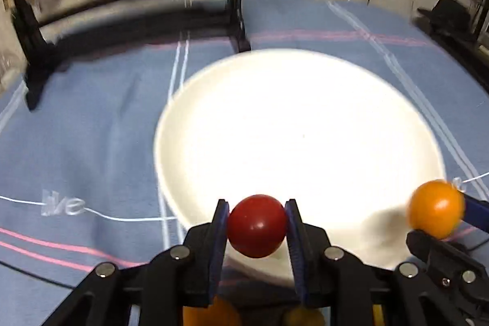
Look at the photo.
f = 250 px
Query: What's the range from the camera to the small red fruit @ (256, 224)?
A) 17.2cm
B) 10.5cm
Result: B)
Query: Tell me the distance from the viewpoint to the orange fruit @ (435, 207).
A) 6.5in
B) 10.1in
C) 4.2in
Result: C)
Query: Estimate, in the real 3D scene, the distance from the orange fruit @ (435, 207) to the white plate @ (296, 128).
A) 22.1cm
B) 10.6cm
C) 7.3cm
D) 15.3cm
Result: D)
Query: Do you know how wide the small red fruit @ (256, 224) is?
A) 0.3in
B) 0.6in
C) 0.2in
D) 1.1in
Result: D)
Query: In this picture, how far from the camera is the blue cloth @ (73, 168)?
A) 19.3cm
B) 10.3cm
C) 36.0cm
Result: A)
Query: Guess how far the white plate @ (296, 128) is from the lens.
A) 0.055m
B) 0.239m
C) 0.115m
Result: B)
